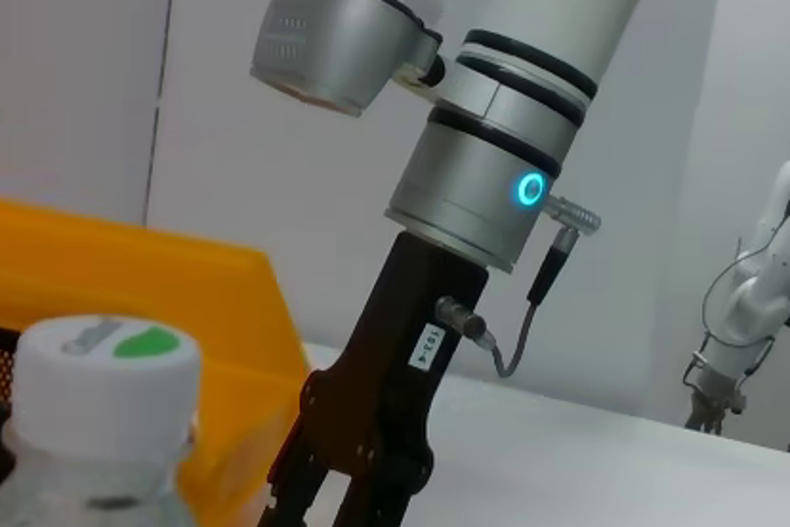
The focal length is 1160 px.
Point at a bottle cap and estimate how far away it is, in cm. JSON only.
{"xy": [105, 384], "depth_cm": 19.1}
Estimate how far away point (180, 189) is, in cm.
86.7
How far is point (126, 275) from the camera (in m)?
0.567
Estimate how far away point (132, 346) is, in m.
0.202
